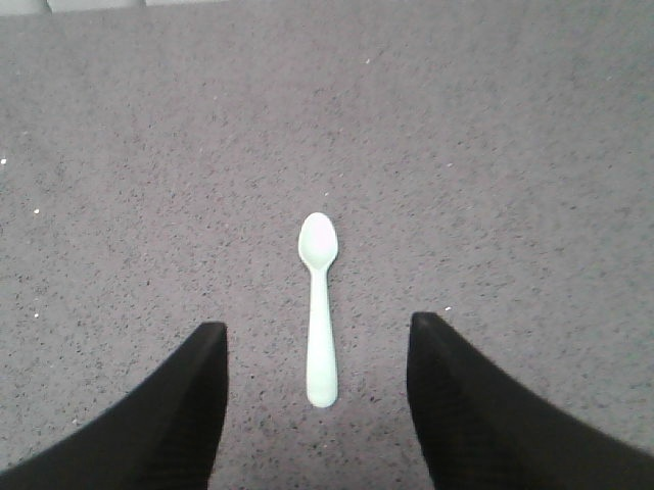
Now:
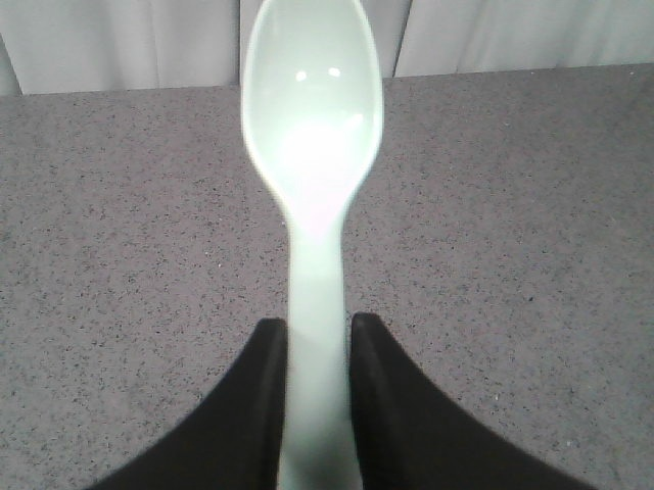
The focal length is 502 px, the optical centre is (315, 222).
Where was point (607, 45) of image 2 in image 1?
out of view
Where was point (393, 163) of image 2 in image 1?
[541, 70]
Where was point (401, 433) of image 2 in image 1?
on the gripper
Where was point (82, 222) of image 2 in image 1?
[206, 126]
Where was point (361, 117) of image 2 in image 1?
moved
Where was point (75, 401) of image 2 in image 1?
[203, 296]
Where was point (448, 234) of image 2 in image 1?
[606, 150]
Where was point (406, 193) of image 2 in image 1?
[555, 103]
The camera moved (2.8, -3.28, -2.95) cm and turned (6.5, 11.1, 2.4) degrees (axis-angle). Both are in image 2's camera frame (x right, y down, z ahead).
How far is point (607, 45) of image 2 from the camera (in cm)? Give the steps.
Match in image 1: out of view, so can't triangulate
Depth by eye: about 80.8 cm
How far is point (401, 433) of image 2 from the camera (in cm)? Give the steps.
Match in image 1: it moves with the camera, so can't triangulate
Depth by eye: about 7.1 cm
